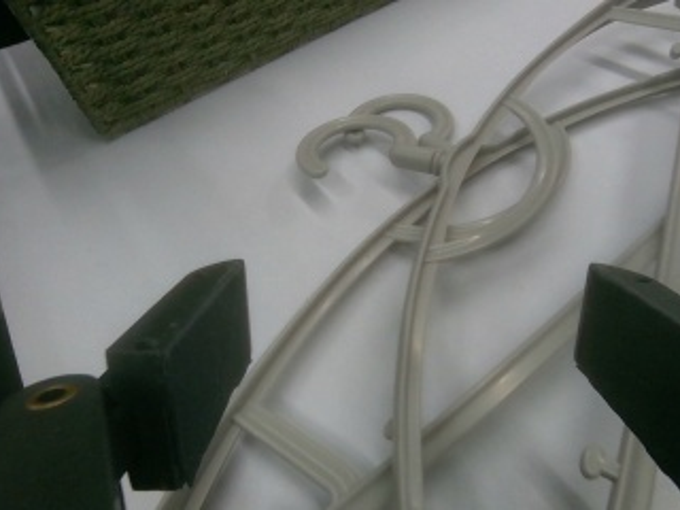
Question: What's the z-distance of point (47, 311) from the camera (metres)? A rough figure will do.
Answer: Approximately 0.23 metres.

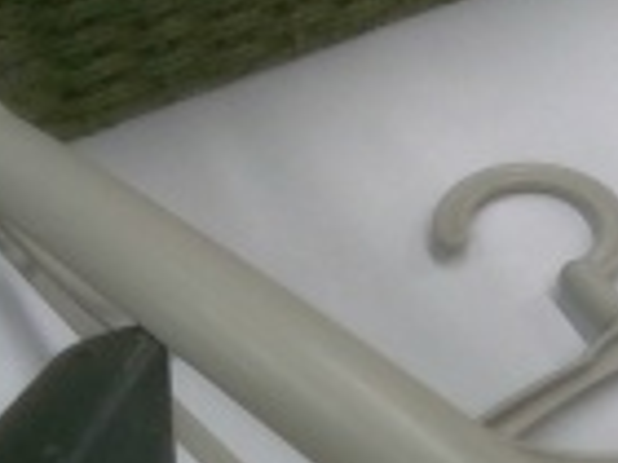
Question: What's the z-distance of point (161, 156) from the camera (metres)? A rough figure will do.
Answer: Approximately 0.37 metres.

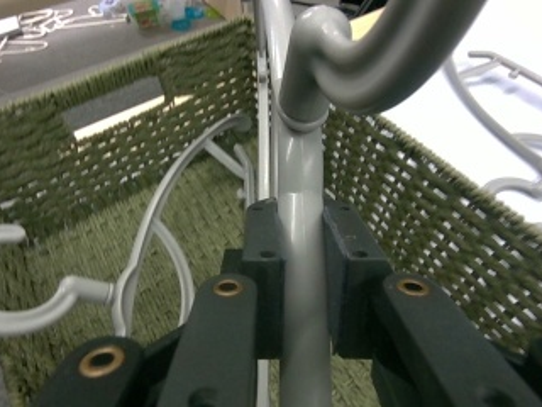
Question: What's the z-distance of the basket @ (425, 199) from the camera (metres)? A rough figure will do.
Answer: Approximately 0.23 metres.

